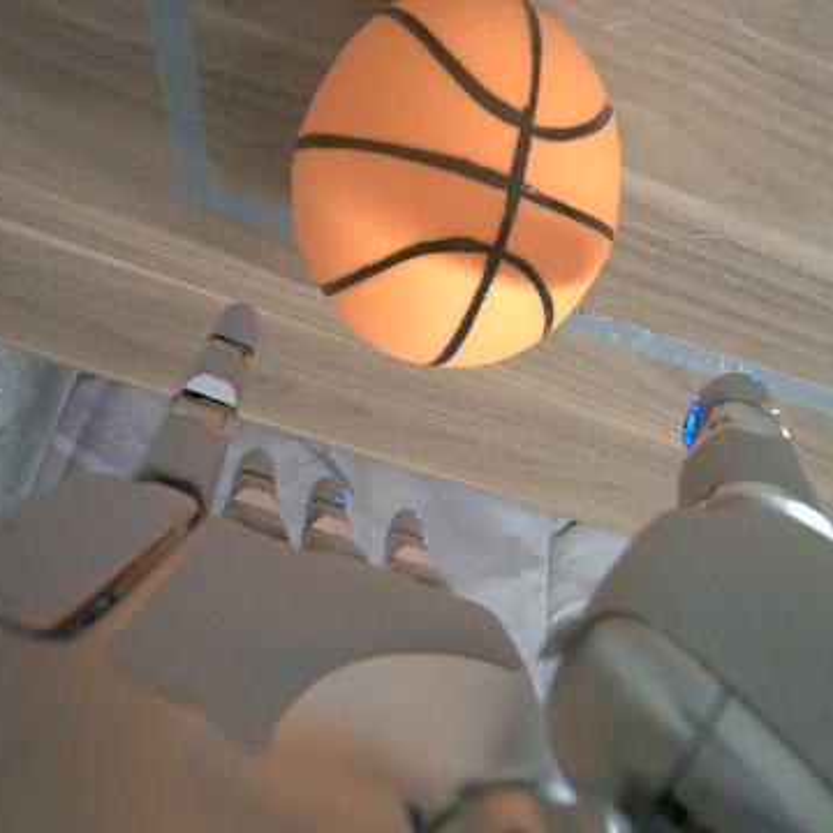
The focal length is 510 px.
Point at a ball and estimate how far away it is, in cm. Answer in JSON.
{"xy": [456, 177], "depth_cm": 14.0}
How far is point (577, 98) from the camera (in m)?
0.142
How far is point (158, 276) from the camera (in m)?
0.352
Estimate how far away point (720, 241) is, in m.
0.249
